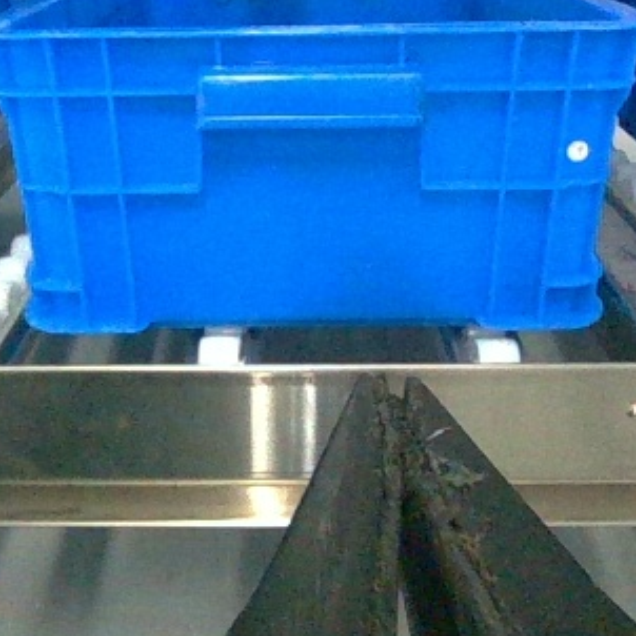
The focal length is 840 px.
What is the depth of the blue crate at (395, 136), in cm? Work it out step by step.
Physical size ≈ 28.9 cm
Edge pixels: (14, 140), (612, 134)
Apparent size = √((612 − 14)² + (140 − 134)²) = 598 px
Distance = focal length × physical size ÷ apparent size = 840 × 28.9 ÷ 598 = 40.6 cm
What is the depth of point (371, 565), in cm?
7.0
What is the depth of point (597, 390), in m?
0.38
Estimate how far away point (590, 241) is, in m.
0.43
